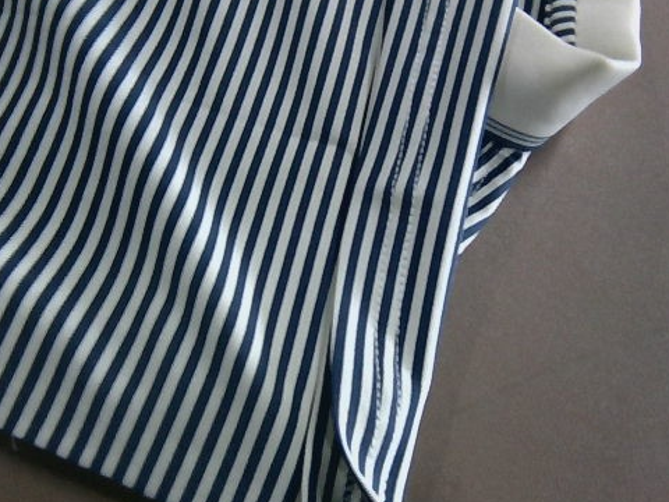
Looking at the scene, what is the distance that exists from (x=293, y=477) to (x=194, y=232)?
0.243ft

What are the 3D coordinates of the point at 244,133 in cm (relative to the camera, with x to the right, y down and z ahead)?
(-2.9, -3.8, 20.6)

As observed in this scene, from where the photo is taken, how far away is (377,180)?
0.202 m

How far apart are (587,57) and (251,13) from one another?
0.110m

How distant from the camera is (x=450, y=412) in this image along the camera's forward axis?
0.193 metres

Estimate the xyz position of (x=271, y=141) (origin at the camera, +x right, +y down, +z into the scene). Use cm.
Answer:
(-2.0, -3.5, 20.6)

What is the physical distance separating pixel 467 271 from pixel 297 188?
0.061 m

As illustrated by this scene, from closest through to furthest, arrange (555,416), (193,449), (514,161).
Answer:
(193,449) < (555,416) < (514,161)

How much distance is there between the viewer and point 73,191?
19.2 centimetres

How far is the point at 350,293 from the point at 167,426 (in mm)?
63

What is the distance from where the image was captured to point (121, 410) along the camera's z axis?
171mm

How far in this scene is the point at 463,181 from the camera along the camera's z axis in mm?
201

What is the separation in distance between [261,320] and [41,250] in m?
0.067

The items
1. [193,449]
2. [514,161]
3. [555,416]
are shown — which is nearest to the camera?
[193,449]

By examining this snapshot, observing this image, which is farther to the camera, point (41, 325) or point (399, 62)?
point (399, 62)

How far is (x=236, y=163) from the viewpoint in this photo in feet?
0.665

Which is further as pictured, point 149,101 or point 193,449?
point 149,101

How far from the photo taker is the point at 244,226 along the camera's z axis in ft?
0.645

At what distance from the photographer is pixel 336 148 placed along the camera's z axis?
0.677 ft

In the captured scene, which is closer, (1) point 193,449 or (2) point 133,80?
(1) point 193,449

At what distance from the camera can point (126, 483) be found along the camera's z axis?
16.7 centimetres

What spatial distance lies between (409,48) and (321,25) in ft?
0.100

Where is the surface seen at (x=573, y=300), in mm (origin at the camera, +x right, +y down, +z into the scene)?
(78, 16, 212)
